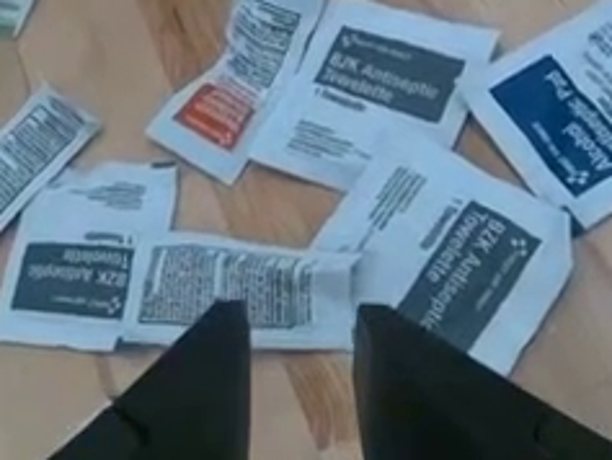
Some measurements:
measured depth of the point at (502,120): 21.9cm
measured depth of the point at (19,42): 27.4cm
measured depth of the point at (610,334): 19.3cm
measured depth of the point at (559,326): 19.7cm
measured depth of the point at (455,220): 21.0cm
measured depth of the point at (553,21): 22.8cm
